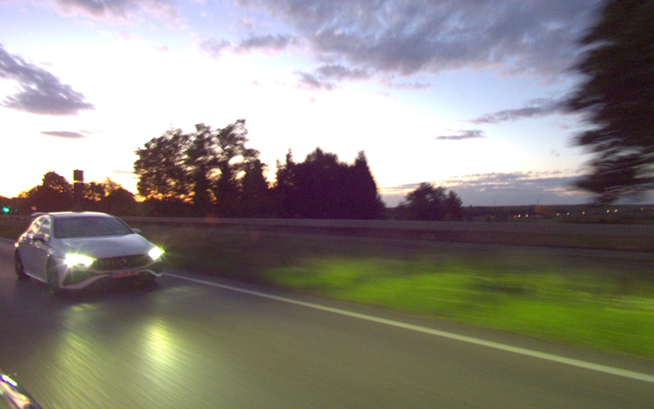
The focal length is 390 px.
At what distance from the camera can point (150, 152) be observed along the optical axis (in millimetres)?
41273

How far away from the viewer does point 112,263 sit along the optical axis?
28.0 feet

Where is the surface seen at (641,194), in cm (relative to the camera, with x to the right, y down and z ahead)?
(1344, -41, 1658)

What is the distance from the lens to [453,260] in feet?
22.0

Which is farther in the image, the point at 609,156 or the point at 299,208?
the point at 299,208

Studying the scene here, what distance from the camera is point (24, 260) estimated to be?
28.0 feet

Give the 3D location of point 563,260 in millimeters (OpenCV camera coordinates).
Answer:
(3805, 881, 6277)

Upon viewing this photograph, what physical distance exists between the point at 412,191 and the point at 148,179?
38.9 metres

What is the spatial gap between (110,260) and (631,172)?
1888 centimetres

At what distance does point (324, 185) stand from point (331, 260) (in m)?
27.5

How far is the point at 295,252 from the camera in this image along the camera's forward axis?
341 inches

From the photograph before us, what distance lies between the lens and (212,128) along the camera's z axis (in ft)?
120

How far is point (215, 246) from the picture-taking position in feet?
36.4

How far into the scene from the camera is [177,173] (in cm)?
4128

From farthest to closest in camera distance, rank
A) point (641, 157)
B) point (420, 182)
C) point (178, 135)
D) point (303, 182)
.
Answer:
point (420, 182), point (178, 135), point (303, 182), point (641, 157)

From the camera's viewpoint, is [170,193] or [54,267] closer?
[54,267]

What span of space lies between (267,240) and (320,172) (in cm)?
2671

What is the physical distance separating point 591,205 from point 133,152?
42.0 metres

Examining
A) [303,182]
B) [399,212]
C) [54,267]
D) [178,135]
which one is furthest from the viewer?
[399,212]

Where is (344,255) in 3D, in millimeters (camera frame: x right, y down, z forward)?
(370, 1027, 8119)

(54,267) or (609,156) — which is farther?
(609,156)

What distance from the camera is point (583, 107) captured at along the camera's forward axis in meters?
16.0

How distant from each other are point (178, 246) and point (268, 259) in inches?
178
